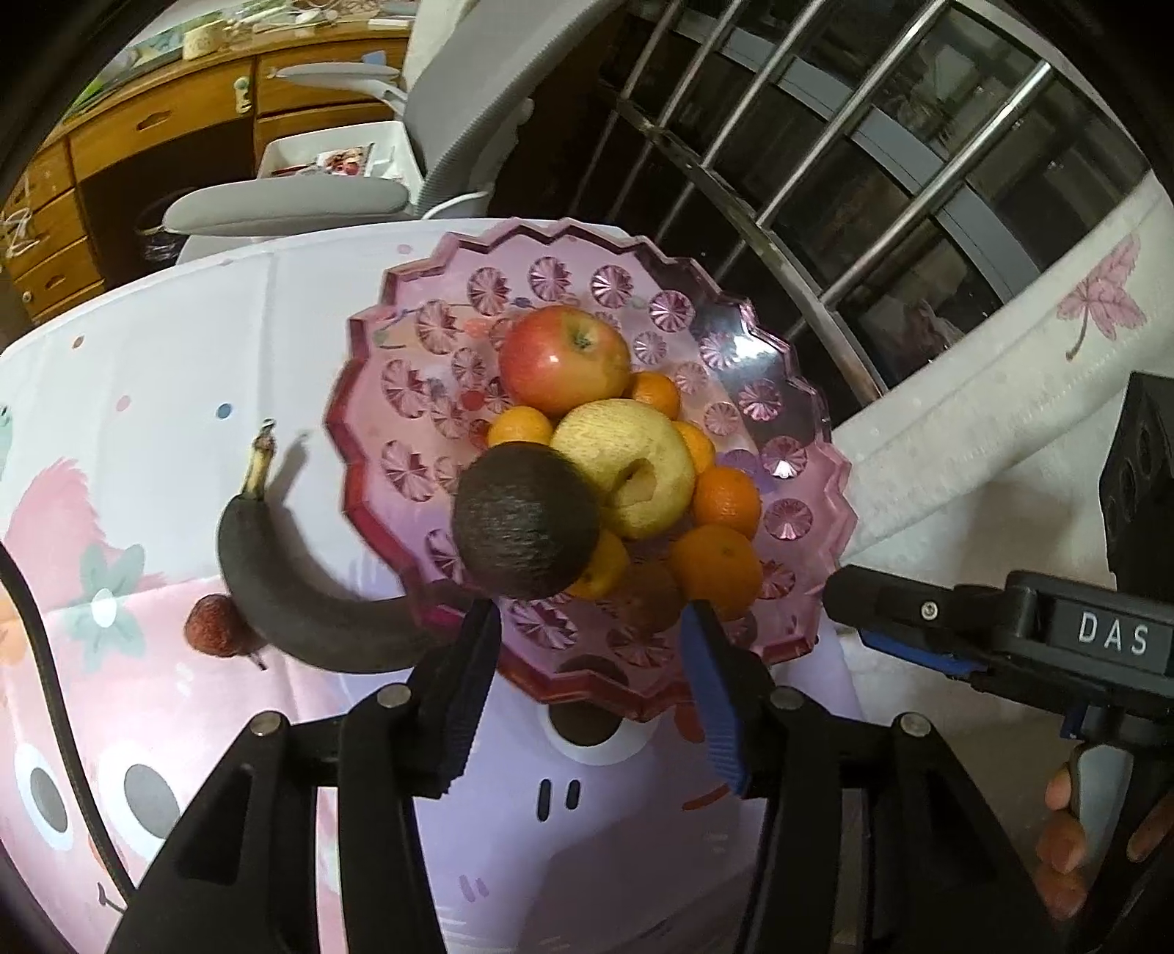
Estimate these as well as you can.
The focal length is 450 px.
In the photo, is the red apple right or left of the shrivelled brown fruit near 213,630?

right

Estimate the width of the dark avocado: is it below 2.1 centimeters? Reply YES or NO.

NO

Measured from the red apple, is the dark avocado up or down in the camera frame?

down

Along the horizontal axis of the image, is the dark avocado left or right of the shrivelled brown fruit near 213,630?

right

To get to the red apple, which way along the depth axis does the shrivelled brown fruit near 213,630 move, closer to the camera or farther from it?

farther

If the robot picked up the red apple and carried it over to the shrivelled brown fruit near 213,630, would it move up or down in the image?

down

